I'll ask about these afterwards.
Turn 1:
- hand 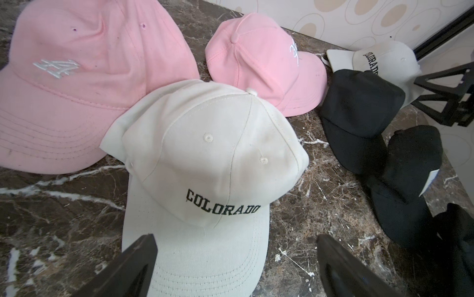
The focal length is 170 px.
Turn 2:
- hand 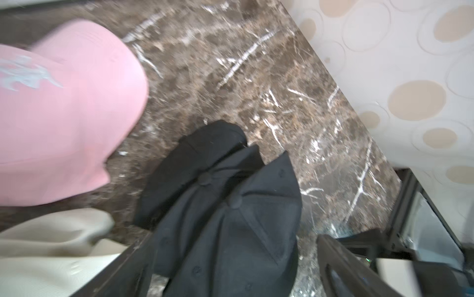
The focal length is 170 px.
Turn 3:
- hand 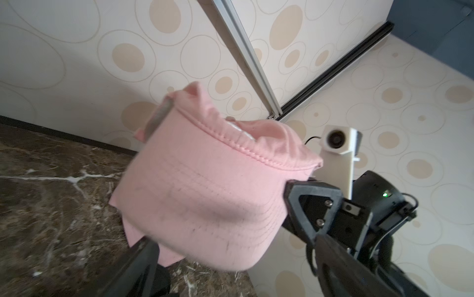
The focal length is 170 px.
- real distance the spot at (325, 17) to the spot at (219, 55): 34.8 centimetres
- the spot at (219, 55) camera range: 43.4 centimetres
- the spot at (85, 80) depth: 34.3 centimetres
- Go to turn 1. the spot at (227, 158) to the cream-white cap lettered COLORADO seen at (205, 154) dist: 2.1 centimetres
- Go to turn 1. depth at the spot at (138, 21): 19.6 centimetres
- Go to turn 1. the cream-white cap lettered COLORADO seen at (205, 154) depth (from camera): 15.4 centimetres
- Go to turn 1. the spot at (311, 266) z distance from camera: 24.0 centimetres
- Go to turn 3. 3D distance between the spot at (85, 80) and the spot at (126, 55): 9.7 centimetres
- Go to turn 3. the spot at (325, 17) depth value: 49.6 centimetres
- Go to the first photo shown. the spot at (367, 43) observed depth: 55.8 centimetres
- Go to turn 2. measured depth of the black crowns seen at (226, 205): 17.3 centimetres
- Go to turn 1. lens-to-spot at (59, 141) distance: 16.4 centimetres
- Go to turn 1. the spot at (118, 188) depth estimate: 19.8 centimetres
